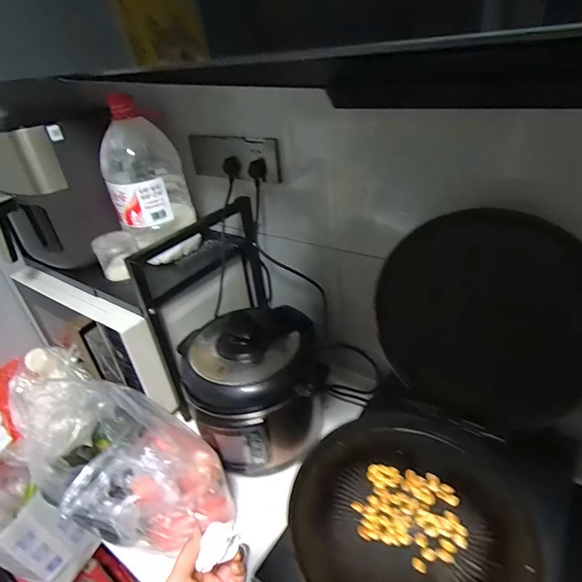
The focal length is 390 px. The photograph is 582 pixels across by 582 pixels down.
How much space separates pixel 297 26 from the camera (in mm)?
1583

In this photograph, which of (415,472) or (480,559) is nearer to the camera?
(480,559)

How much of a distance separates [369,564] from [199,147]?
0.89 metres

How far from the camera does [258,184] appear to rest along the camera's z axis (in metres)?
0.83

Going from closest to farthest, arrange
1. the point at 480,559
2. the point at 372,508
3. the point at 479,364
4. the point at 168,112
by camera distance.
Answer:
1. the point at 480,559
2. the point at 372,508
3. the point at 479,364
4. the point at 168,112

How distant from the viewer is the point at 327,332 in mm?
921

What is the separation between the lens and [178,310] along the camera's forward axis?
85.7 centimetres

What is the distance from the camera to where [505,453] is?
60.5 cm

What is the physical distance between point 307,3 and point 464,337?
1.56 meters

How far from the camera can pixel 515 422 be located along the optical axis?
2.001 feet

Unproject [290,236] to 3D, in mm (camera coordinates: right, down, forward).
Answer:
(-1, -130, 942)

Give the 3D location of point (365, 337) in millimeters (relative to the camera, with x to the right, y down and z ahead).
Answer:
(176, 109, 932)

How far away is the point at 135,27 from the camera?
1028mm

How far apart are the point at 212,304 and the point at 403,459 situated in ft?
1.55

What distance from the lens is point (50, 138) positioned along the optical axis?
0.75 m

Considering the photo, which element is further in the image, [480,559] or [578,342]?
[578,342]

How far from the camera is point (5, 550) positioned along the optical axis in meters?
0.82

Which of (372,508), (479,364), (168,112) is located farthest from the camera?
(168,112)

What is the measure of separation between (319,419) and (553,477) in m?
0.43

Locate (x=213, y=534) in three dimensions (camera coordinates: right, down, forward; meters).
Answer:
(-0.080, 0.250, 0.403)

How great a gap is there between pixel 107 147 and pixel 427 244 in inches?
25.35

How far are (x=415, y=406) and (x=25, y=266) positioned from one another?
0.97m

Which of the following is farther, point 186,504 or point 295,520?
point 186,504
